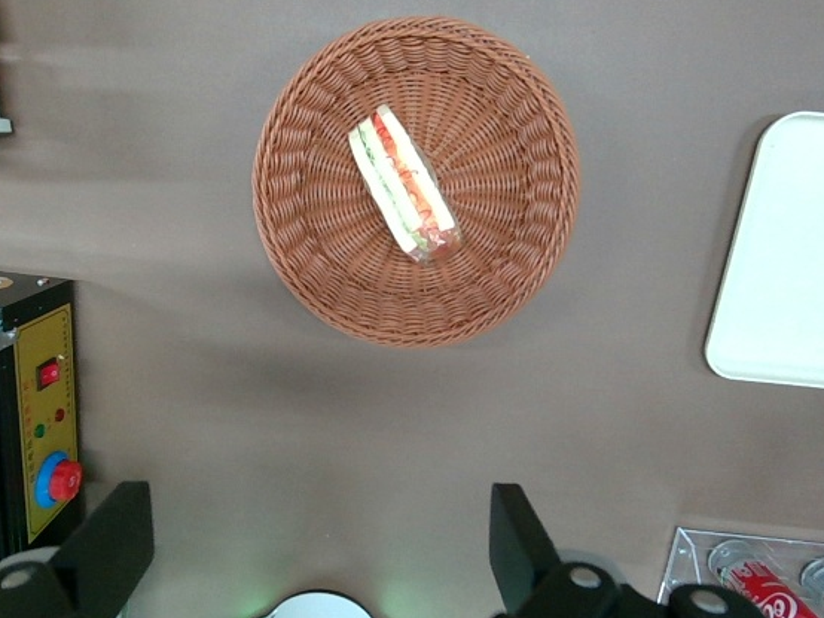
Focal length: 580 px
### Let's figure out how wide the sandwich is. Tell me briefly.
roughly 5.3cm

### the round reddish-brown wicker basket how wide
Tell me briefly.
Roughly 29.4cm.

### What's the z-distance of the cream tray from the camera? Tell me briefly.
Roughly 56.9cm.

